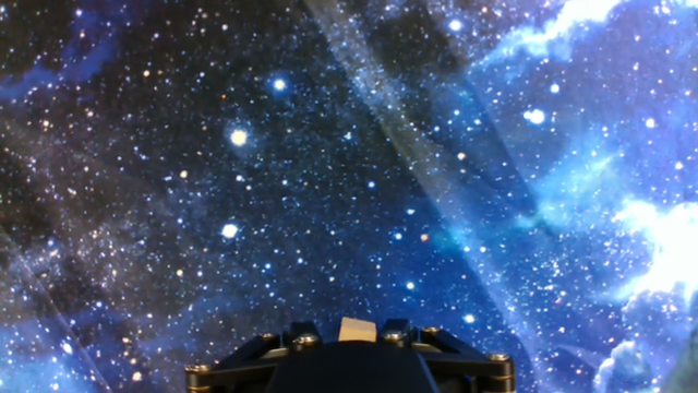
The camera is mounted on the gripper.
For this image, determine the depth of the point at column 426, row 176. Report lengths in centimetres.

About 28 centimetres.

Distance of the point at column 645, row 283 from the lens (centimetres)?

About 28 centimetres.

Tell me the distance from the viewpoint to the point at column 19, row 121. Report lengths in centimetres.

About 28 centimetres.

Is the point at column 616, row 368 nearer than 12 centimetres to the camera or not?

No.

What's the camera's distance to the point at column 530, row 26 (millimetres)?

About 272 millimetres.

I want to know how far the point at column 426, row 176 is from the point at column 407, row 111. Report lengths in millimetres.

About 38 millimetres.

